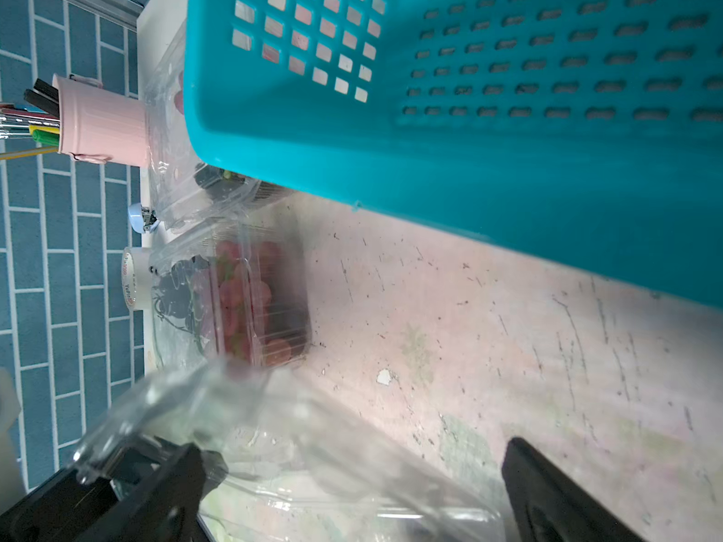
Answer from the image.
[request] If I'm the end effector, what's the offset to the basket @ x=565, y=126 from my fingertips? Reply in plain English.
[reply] 94mm to the right, 82mm up and 83mm forward in the gripper frame.
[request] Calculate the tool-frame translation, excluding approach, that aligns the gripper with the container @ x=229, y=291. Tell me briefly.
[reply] The gripper should go 82mm to the left and 20mm down.
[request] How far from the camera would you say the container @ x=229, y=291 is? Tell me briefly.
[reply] I'd estimate 220mm.
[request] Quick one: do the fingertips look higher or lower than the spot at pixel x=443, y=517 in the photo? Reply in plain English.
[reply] The fingertips are higher in the photo.
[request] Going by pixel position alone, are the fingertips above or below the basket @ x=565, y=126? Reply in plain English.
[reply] In the photo, the fingertips are below the basket @ x=565, y=126.
